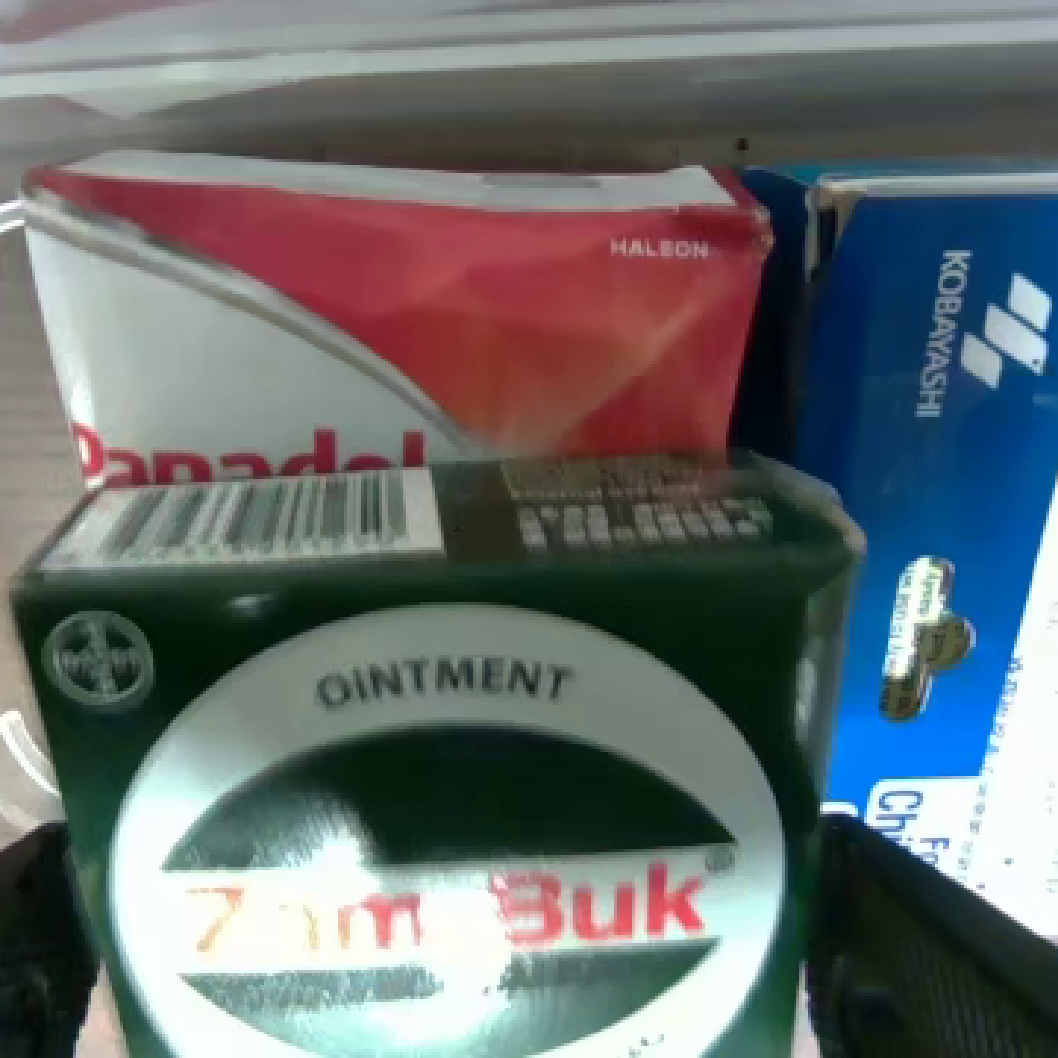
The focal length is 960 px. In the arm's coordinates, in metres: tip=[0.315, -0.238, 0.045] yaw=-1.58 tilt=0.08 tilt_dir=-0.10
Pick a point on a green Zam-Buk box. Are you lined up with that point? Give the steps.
Green Zam-Buk box: pixel (436, 689)
Spot straight below the gripper: (417, 868)
Error right in the picture ≈ 0.002 m
Error up in the picture ≈ 0.028 m
Picture right, in the arm's axes = (cos(yaw), sin(yaw)) = (cos(-1.58), sin(-1.58)) = (-0.009, -1.000)
Picture up, in the arm's axes = (-sin(yaw), cos(yaw)) = (1.000, -0.009)
Move = error right × picture right + error up × picture up = 0.002 × (-0.009, -1.000) + 0.028 × (1.000, -0.009) = (0.028, -0.002) m
New position = tip + move = (0.315, -0.238) + (0.028, -0.002) = (0.343, -0.240) m
Length of the move = √(0.028² + (-0.002)²) = 0.028 m
Lined up (within 0.02 m)? 0.028 ≥ 0.02, so no
